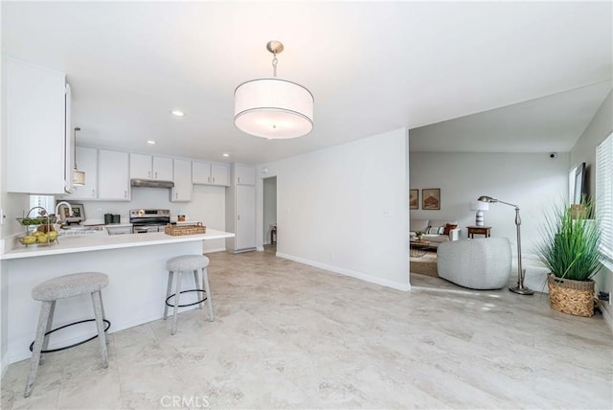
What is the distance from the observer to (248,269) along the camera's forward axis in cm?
470

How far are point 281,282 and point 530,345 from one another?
9.70 feet

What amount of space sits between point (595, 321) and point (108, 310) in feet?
16.0

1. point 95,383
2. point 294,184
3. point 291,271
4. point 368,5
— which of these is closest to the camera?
point 368,5

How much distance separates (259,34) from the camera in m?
1.67

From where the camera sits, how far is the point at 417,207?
301 inches

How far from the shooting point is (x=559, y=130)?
4348 mm

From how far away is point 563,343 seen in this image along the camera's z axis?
219cm

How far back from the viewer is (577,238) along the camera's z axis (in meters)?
2.72

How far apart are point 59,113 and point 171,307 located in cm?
211

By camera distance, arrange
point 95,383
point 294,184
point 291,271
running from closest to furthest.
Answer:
point 95,383 → point 291,271 → point 294,184

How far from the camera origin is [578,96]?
298 centimetres

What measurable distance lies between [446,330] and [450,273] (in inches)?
65.0

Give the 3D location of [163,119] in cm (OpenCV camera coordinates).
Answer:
(-187, -112, 327)

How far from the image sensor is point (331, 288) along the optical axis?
12.0 feet

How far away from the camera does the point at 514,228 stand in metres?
6.23

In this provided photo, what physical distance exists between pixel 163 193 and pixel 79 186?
1510 millimetres

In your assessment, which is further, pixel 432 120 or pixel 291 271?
pixel 291 271

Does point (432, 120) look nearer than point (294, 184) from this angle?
Yes

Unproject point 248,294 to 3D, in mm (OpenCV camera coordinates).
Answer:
(-788, 1217, 3402)

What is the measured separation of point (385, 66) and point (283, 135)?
1002mm

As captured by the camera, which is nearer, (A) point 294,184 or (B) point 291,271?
(B) point 291,271

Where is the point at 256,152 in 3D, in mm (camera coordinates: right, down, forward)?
(-1039, -1079, 5172)
